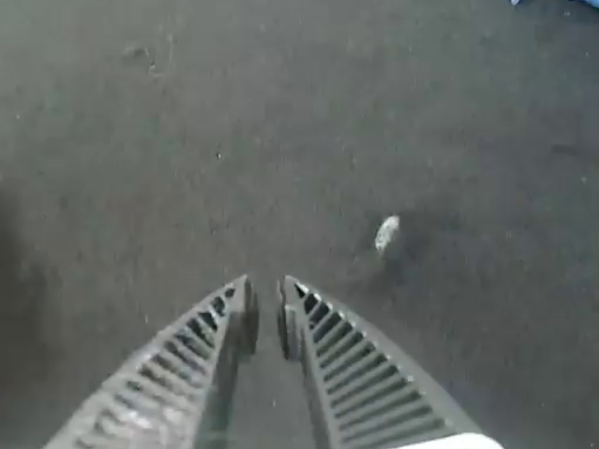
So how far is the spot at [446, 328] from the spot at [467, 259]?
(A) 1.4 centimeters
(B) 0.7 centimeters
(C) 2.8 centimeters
C
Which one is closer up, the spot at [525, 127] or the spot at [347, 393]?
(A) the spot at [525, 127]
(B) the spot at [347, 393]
B
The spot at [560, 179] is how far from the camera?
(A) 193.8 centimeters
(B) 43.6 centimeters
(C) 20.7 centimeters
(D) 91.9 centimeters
C
